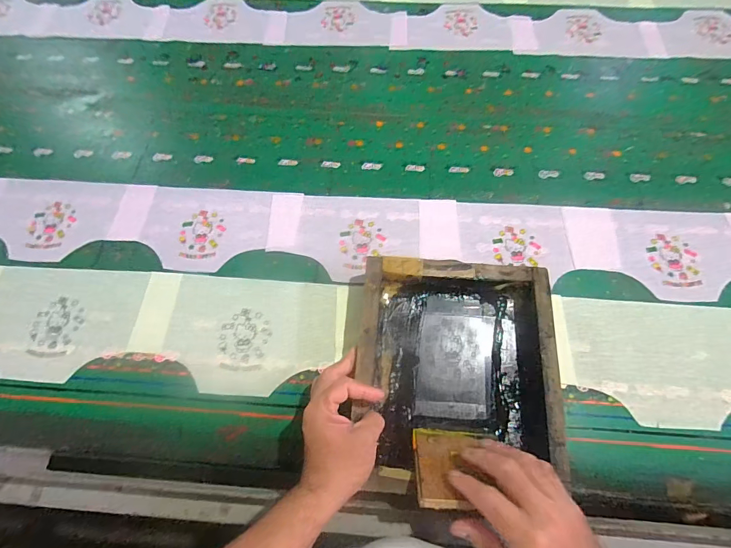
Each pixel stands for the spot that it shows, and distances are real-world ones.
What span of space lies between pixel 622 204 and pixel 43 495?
37.44 inches

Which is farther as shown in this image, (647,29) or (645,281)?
(647,29)

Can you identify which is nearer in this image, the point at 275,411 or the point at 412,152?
the point at 275,411

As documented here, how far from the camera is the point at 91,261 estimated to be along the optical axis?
0.606m

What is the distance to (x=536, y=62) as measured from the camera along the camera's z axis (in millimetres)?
786

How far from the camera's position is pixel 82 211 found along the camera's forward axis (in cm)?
65.1

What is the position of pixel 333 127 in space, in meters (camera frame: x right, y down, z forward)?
(-0.061, -0.279, 0.718)

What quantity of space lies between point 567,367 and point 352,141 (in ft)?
1.677

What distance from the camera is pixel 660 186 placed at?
650 mm

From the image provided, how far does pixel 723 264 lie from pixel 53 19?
4.875ft

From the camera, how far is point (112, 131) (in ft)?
2.449

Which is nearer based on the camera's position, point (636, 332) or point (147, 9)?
point (636, 332)

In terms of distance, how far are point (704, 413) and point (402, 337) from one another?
39.9 cm

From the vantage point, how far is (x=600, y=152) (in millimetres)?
676

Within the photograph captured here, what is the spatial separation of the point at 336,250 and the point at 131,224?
0.349m

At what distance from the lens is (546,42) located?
2.650 ft

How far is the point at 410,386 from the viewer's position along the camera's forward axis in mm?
501

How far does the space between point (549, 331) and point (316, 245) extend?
1.170ft

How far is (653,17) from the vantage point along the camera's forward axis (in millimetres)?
847

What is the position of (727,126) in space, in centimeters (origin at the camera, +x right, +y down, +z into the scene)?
(67.4, -27.5, 70.5)

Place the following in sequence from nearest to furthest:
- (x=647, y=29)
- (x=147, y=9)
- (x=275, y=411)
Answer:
1. (x=275, y=411)
2. (x=647, y=29)
3. (x=147, y=9)

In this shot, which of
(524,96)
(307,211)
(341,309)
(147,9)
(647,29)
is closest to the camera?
(341,309)

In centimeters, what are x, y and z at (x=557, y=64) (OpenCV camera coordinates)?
(39.7, -43.3, 78.1)
